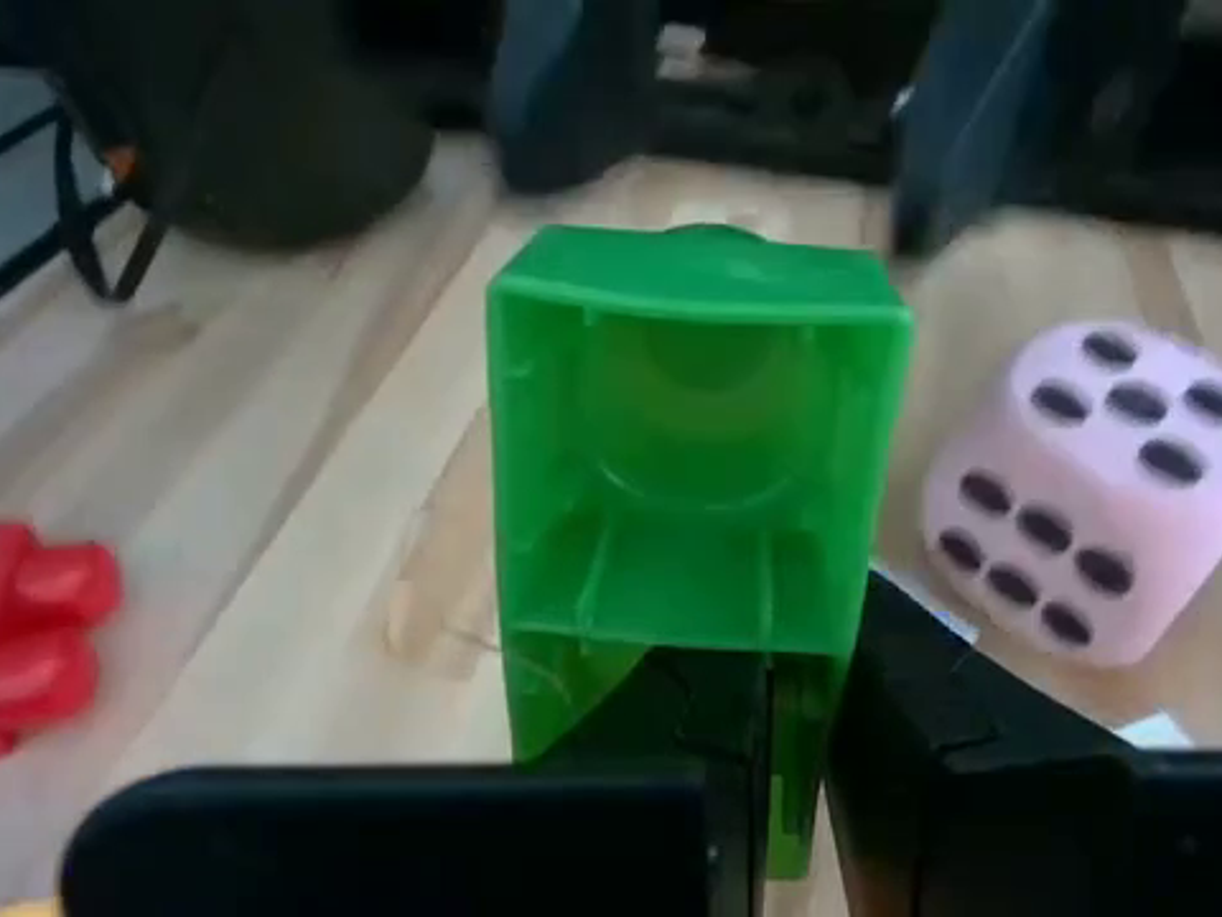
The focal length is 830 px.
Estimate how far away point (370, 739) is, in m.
0.242
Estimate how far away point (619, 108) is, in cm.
12.1
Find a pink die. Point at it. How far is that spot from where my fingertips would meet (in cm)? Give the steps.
Where the fingertips would meet: pixel (800, 596), depth ≈ 10.9 cm
Pink die: pixel (1101, 480), depth ≈ 22.0 cm
Ahead = object depth - fingertip depth = 22.0 - 10.9 = 11.1 cm
Right of the fingertips ≈ 9.1 cm
Down from the fingertips ≈ -1.2 cm
Straight-line distance = √(ahead² + right² + down²) = √(11.1² + 9.1² + (-1.2)²) = 14.4 cm
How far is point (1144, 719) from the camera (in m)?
0.237
